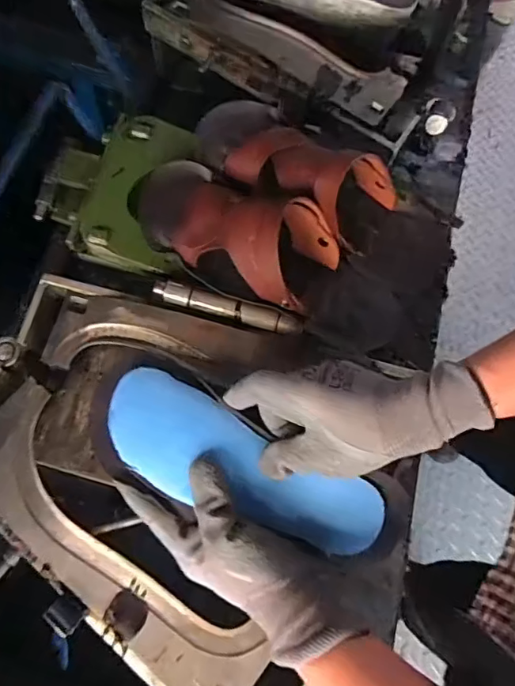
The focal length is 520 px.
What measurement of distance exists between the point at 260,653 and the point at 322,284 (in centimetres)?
30.7

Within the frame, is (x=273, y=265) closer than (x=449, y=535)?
Yes

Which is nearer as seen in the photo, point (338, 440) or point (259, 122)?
point (338, 440)

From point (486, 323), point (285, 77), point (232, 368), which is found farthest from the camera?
point (486, 323)

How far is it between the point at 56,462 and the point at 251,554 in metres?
0.310

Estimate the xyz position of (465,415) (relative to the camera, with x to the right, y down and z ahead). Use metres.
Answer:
(0.138, 0.047, 0.355)

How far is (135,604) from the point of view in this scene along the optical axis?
0.417 m

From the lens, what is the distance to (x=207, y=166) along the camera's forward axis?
1.725 ft

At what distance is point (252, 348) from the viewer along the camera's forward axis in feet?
1.534

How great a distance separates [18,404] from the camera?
18.18 inches

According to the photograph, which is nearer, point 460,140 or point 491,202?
point 460,140

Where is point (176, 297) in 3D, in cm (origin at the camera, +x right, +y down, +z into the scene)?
(-7.8, -4.4, 48.6)

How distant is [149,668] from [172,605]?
0.155ft

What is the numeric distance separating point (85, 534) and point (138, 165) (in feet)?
1.181

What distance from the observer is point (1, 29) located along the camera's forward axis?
97.5 centimetres

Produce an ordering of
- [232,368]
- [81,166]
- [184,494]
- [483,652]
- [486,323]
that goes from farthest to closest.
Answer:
[486,323]
[81,166]
[232,368]
[184,494]
[483,652]

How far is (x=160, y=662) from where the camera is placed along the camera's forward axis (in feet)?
1.354

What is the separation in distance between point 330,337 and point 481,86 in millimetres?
1689

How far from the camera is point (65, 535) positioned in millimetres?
422

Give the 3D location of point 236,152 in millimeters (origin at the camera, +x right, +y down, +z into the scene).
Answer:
(-21, -196, 520)

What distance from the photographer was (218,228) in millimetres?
461

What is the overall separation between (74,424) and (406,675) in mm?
417

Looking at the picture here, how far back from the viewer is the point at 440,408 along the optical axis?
360 mm
